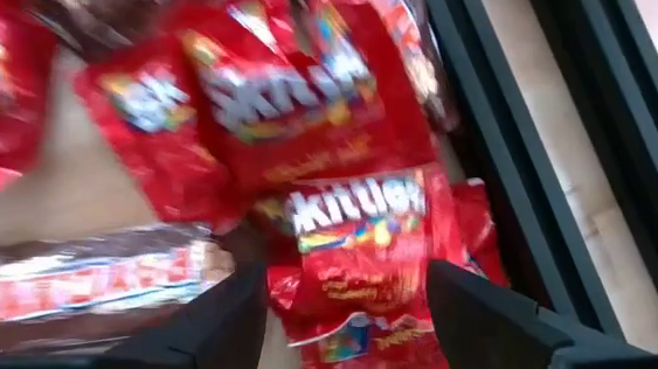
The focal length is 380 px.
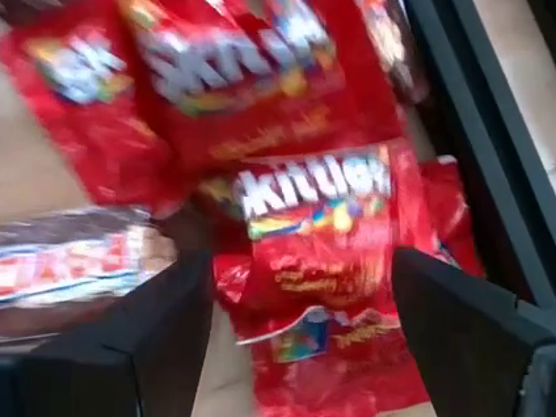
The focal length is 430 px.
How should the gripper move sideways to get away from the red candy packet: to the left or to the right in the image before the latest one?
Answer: Right.
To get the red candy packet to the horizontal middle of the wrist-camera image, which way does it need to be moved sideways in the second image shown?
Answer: Right.
